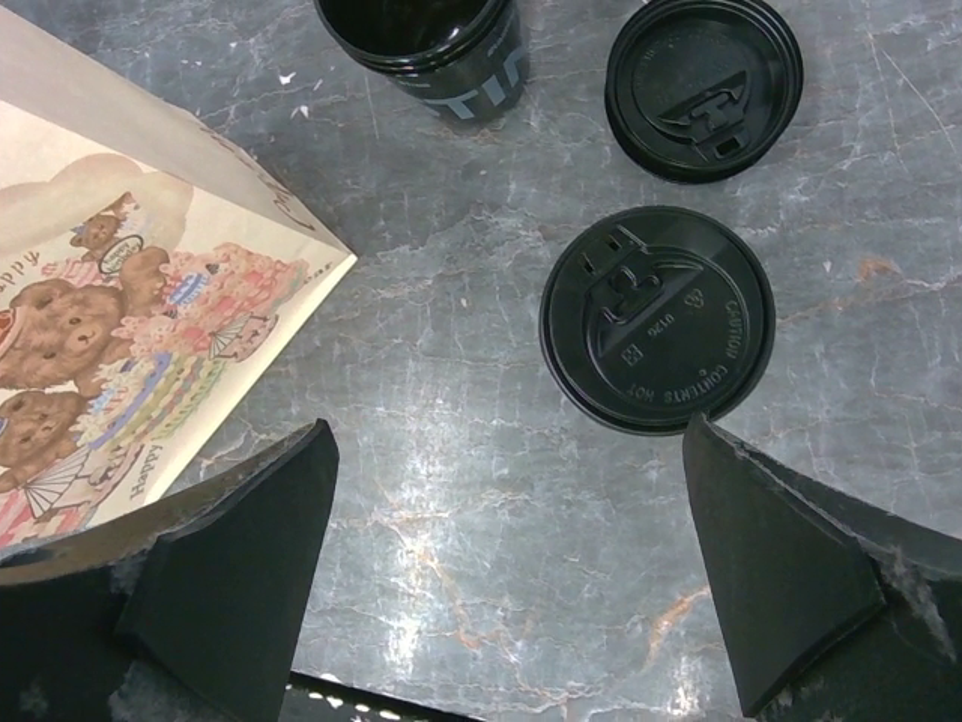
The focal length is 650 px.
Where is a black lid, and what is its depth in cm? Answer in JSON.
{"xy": [657, 307], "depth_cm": 24.5}
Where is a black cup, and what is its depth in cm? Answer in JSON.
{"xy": [459, 33], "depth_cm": 26.1}
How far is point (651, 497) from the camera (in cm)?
33.9
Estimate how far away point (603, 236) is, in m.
0.25
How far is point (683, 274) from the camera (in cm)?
24.3
